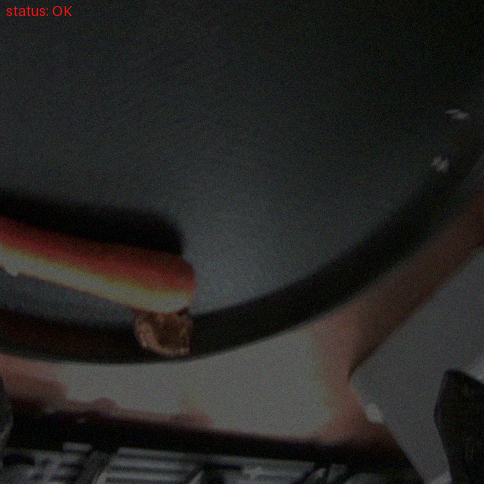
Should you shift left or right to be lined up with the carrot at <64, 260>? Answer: left
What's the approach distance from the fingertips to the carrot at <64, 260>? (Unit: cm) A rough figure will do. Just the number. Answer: 12
